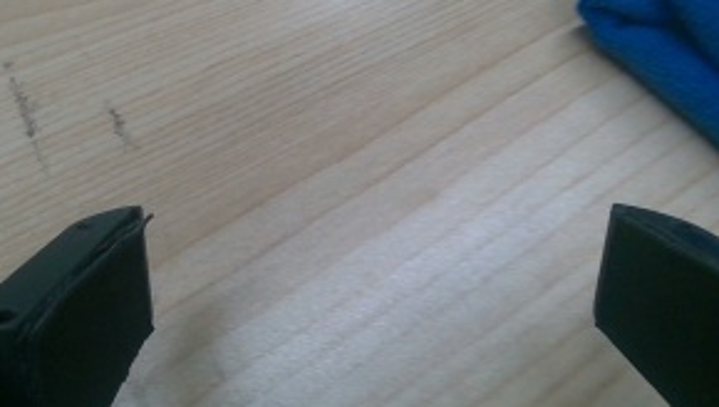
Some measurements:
Tell me the distance between the camera and the surface at x=546, y=353.
4.5 inches
What's the distance to the surface at x=405, y=3 from the camera position?
6.3 inches
Under 3 inches from the camera, the surface at x=380, y=388? Yes or no?
no
Tell me how far into the scene the surface at x=541, y=358 sits, measured from the camera.
4.5 inches
In this picture, how far from the camera is the surface at x=378, y=150?
5.3 inches
What's the camera depth reading for the surface at x=269, y=336?
4.4 inches
